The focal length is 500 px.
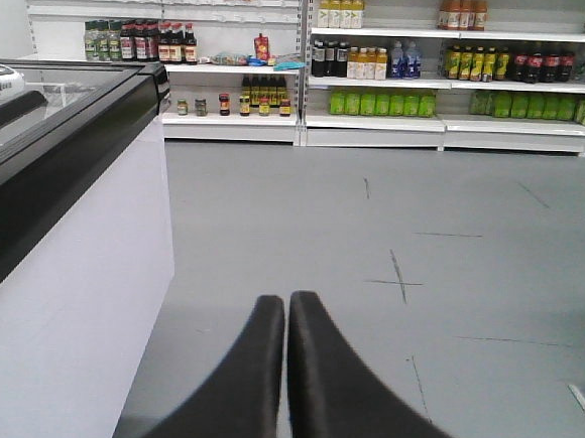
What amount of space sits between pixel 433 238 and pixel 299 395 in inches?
83.44

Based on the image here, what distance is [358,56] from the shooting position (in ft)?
10.032

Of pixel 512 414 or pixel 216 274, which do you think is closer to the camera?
pixel 512 414

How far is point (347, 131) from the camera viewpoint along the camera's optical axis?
3.164m

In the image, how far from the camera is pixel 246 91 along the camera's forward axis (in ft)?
10.897

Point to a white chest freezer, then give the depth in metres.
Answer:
(68, 285), 0.619 metres

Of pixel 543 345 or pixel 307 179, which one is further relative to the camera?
pixel 307 179

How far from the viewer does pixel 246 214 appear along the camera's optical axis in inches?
89.58

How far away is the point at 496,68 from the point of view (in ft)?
10.398

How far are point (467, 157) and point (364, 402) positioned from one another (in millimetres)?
3210

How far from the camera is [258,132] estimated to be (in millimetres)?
3176

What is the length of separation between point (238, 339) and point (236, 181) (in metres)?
2.535

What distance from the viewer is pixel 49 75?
0.961 metres

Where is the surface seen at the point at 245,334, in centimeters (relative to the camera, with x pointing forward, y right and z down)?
(11.5, -1.1, 2.7)

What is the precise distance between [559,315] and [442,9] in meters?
2.192

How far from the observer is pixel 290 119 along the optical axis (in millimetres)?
3225

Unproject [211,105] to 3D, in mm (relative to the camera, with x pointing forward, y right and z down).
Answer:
(3433, -564, -792)

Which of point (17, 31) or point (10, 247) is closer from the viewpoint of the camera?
point (10, 247)
